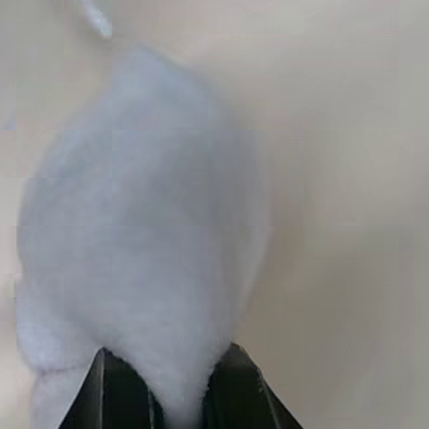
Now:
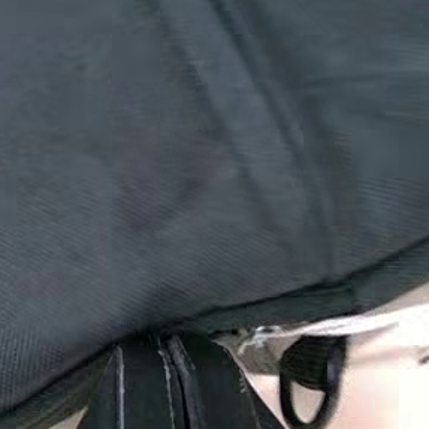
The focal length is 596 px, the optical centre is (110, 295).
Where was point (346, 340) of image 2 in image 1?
out of view
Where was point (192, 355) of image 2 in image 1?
on the gripper
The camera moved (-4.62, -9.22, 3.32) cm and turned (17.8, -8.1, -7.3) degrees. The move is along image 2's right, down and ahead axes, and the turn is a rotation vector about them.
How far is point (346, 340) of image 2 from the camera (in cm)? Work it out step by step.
In image 1: out of view, so can't triangulate
Depth by eye ≈ 10.6 cm
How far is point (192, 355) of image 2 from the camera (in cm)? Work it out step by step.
In image 1: it moves with the camera, so can't triangulate
Depth by eye ≈ 8.2 cm
